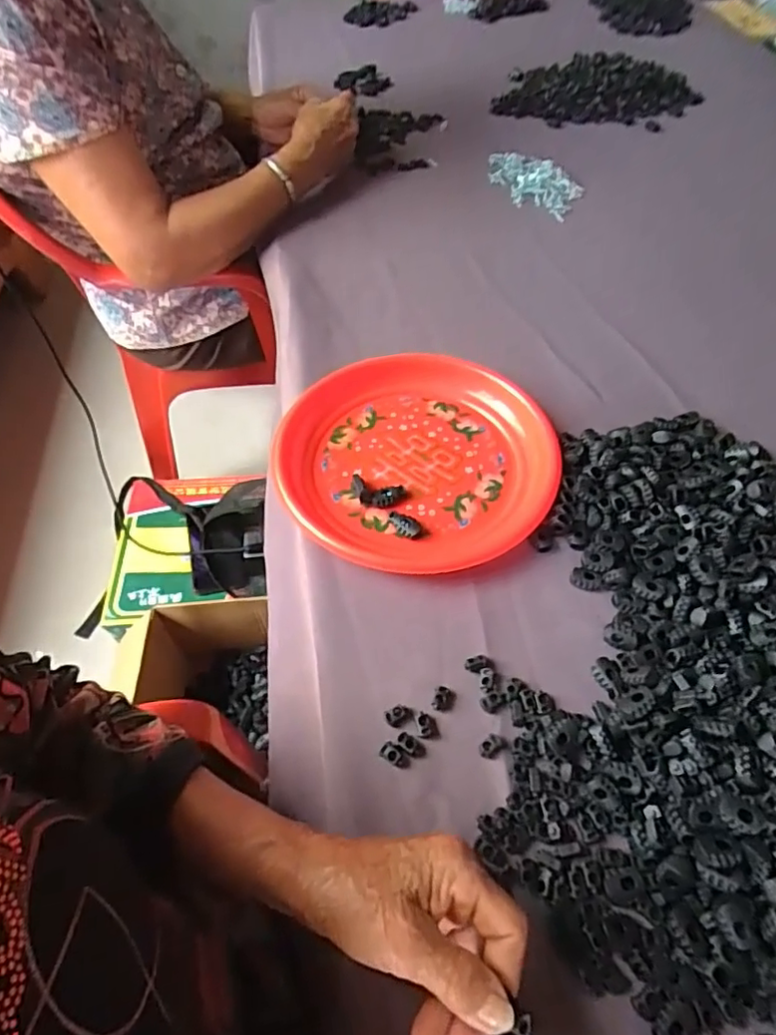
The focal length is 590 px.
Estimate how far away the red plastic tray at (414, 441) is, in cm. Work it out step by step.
Endpoints: (270, 463), (561, 463)
Real size ≈ 23.5 cm
Size in pixels = 561 - 270 = 291 px
Distance from the camera = focal length · real size / size in pixels = 590 · 23.5 / 291 = 47.6 cm
